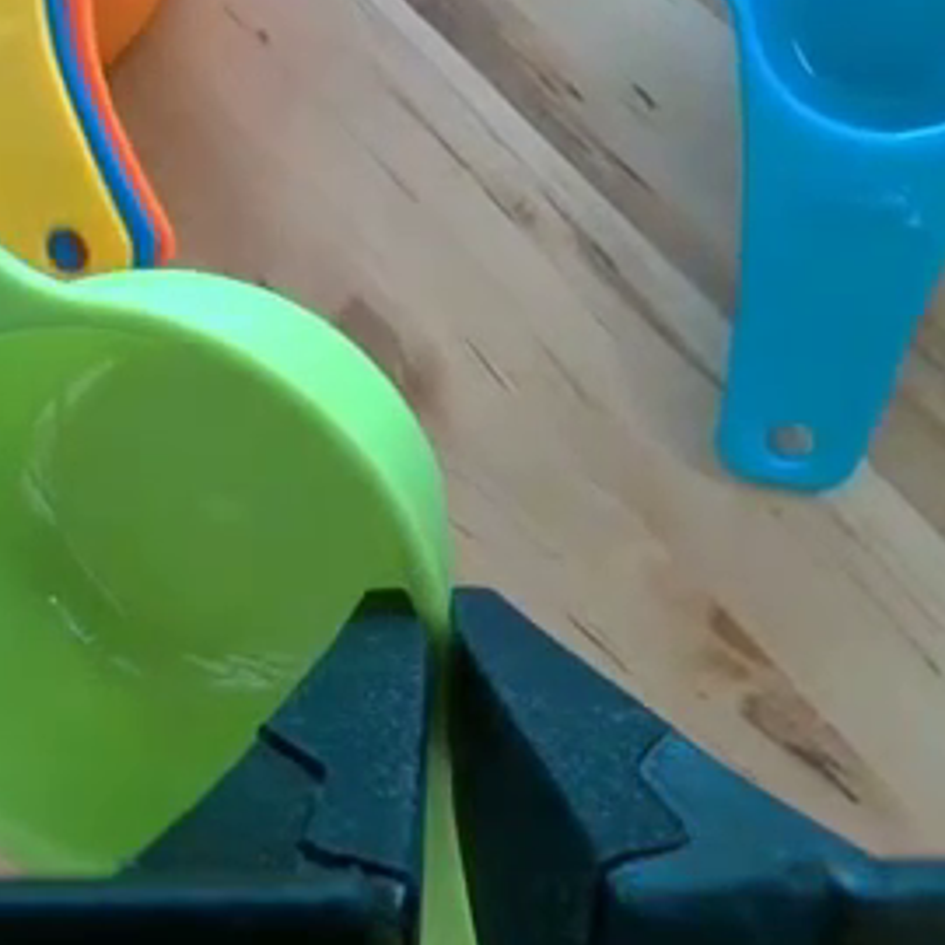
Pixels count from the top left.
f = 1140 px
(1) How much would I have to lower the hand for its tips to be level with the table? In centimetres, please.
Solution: ~16 cm
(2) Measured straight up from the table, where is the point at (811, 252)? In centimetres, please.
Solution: ~2 cm
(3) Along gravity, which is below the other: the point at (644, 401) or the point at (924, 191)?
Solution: the point at (644, 401)
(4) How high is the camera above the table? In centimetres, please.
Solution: ~27 cm
